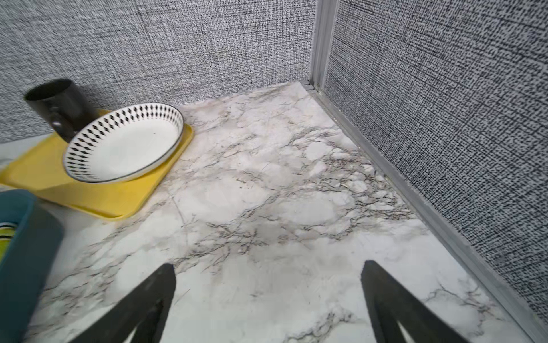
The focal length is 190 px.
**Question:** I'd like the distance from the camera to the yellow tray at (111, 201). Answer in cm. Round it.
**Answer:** 32 centimeters

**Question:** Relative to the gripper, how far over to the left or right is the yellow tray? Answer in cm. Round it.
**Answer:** 26 centimeters left

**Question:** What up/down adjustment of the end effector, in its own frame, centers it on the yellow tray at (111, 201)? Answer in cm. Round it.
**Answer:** 10 centimeters down

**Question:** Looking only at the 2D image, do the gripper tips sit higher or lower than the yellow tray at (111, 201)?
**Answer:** lower

